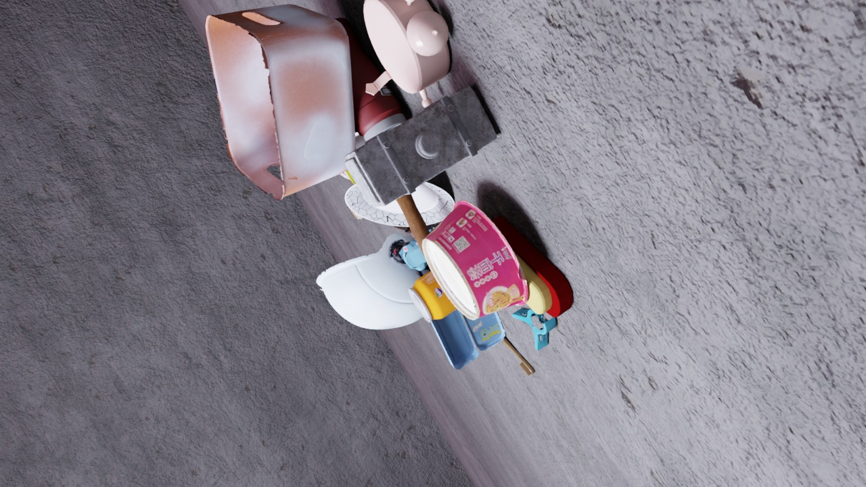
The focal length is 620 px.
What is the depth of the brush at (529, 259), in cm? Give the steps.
Edges: (502, 216), (561, 315)
Physical size across the line of sight ≈ 16.5 cm
Size in the image = √((561 − 502)² + (315 − 216)²) = 115 px
Depth = focal length × physical size ÷ size in the image = 620 × 16.5 ÷ 115 = 89.0 cm
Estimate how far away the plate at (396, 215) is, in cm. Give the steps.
Edges: (347, 207), (455, 203)
Physical size across the line of sight ≈ 18.6 cm
Size in the image = √((455 − 347)² + (207 − 203)²) = 108 px
Depth = focal length × physical size ÷ size in the image = 620 × 18.6 ÷ 108 = 106.8 cm
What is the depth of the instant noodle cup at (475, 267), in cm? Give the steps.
Edges: (456, 202), (524, 303)
Physical size across the line of sight ≈ 17.5 cm
Size in the image = √((524 − 456)² + (303 − 202)²) = 122 px
Depth = focal length × physical size ÷ size in the image = 620 × 17.5 ÷ 122 = 88.9 cm
